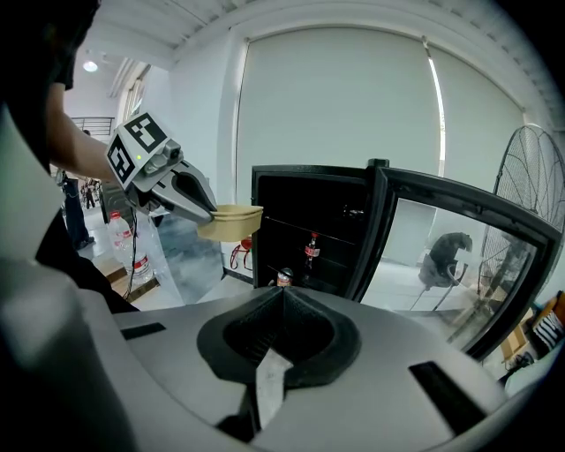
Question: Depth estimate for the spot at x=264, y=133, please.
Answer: Looks like 1.040 metres.

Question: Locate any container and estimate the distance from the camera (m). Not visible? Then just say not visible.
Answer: x=229, y=220, 0.216 metres

